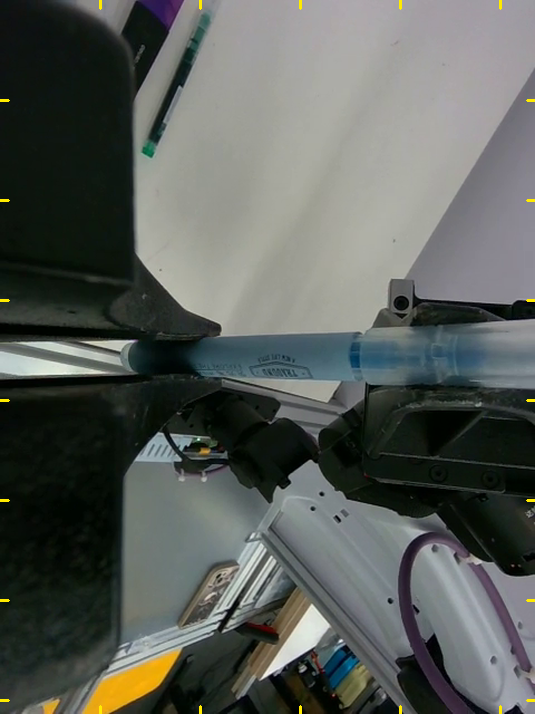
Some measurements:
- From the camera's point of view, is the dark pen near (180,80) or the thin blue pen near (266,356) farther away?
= dark pen
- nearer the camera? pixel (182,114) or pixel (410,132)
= pixel (182,114)
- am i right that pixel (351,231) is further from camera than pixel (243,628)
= no
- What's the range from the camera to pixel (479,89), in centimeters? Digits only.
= 59.4
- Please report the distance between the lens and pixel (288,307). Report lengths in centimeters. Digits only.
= 57.0
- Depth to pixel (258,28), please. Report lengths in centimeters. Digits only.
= 36.4
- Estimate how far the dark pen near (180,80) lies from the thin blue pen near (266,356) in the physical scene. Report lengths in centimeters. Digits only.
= 32.8
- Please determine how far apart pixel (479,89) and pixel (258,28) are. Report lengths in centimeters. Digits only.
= 39.0
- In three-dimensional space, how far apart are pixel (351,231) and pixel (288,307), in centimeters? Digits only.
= 13.1
